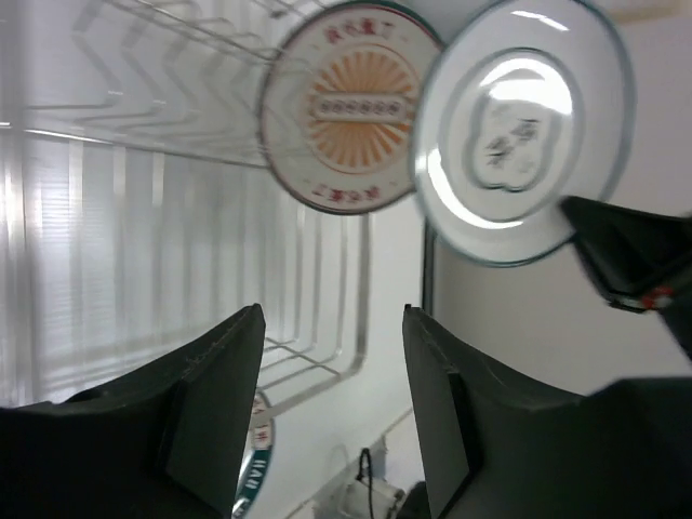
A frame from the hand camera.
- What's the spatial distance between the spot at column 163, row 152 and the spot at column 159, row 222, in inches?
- 2.3 inches
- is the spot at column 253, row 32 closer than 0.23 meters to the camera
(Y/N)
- N
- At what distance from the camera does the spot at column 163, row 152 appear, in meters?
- 0.358 meters
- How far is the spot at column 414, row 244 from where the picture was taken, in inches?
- 31.2 inches
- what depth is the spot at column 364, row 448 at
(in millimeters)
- 698 millimeters
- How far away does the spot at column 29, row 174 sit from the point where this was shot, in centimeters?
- 28.0 centimeters
